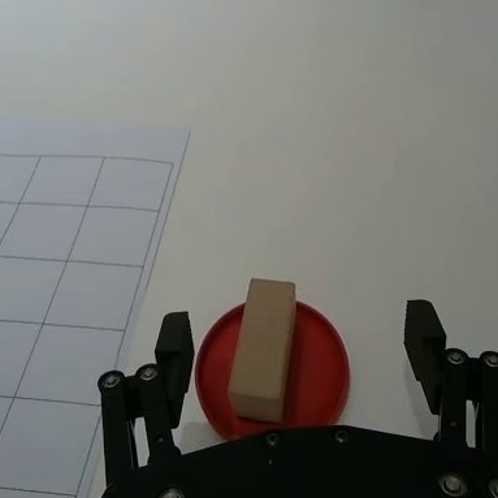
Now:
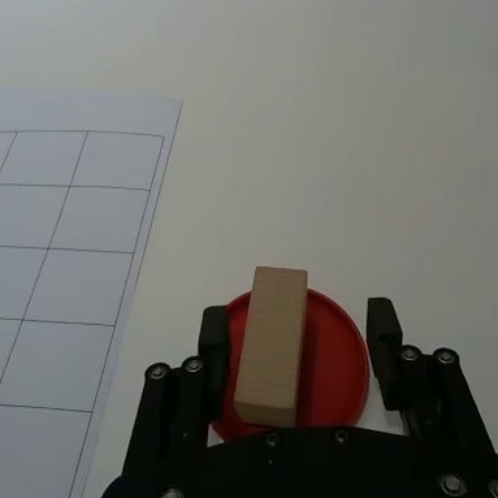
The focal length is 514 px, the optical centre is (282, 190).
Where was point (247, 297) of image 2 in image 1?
[244, 305]
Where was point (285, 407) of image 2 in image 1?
[272, 398]
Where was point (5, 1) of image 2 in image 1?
[33, 38]
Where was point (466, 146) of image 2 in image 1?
[445, 176]
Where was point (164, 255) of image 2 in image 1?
[170, 269]
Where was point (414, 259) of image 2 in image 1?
[395, 277]
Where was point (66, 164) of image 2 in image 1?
[85, 186]
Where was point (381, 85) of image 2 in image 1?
[370, 119]
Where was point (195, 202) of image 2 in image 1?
[200, 222]
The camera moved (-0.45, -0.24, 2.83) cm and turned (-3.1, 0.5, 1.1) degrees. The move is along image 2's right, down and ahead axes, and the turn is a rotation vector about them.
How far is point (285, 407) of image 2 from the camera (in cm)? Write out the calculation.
Same point in image 1: (272, 398)
Lens distortion: small
With the camera's turn undone = (272, 398) rotated by (3.1, -0.5, -1.1) degrees = (271, 367)
Shift in y = 367 − 407 = -40 px
Pixels from centre = 367 − 190 = 177 px
Depth = (focal length × move down − pixels from centre × move ahead) ÷ shift = (514 × (-0.24) − 177 × 2.83) ÷ (-40) = (-123.36 − 500.91) ÷ (-40) = -624.27 ÷ (-40) = 15.6 cm
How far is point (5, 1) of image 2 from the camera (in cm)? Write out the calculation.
Same point in image 1: (33, 38)
Lens distortion: small
With the camera's turn undone = (33, 38) rotated by (3.1, -0.5, -1.1) degrees = (20, 11)
Shift in x = 20 − 5 = 15 px
Pixels from centre = 20 − 282 = -262 px
Depth = (focal length × move right − pixels from centre × move ahead) ÷ shift = (514 × (-0.45) − (-262) × 2.83) ÷ 15 = (-231.3 − (-741.46)) ÷ 15 = 510.16 ÷ 15 = 34.0 cm
